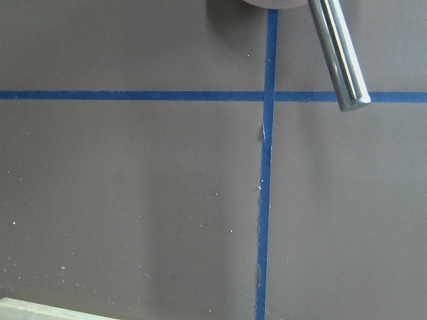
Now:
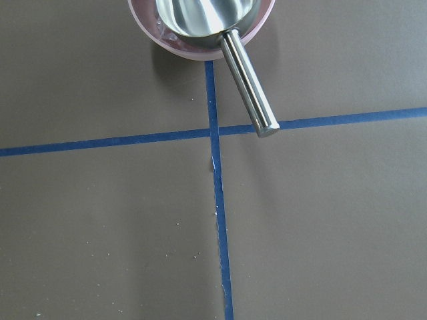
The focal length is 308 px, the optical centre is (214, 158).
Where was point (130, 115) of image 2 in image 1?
[174, 67]
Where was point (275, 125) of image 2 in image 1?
[366, 99]
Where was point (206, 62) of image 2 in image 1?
[270, 11]
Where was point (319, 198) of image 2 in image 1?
[379, 185]
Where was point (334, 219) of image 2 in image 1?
[393, 209]
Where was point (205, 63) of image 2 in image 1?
[268, 12]
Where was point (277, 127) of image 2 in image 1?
[368, 101]
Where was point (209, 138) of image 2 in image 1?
[262, 103]
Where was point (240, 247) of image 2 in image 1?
[282, 227]
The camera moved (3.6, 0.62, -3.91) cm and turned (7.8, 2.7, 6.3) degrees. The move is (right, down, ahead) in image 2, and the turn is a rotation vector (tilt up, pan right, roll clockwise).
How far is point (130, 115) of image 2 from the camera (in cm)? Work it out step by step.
In image 1: (174, 67)
Lens distortion: small
Corrected for the turn = (174, 67) rotated by (-7.8, -2.7, -6.3) degrees = (153, 116)
Shift in x = 153 − 130 = 23 px
Pixels from centre = 153 − 214 = -61 px
Depth = (focal length × move right − pixels from centre × move ahead) / shift = (308 × 3.6 − (-61) × (-3.91)) / 23 = (1108.8 − 238.51) / 23 = 870.29 / 23 = 37.8 cm
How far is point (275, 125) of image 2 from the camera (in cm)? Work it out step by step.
In image 1: (366, 99)
Lens distortion: small
Corrected for the turn = (366, 99) rotated by (-7.8, -2.7, -6.3) degrees = (341, 128)
Shift in x = 341 − 275 = 66 px
Pixels from centre = 341 − 214 = 127 px
Depth = (focal length × move right − pixels from centre × move ahead) / shift = (308 × 3.6 − 127 × (-3.91)) / 66 = (1108.8 − (-496.57)) / 66 = 1605.37 / 66 = 24.3 cm
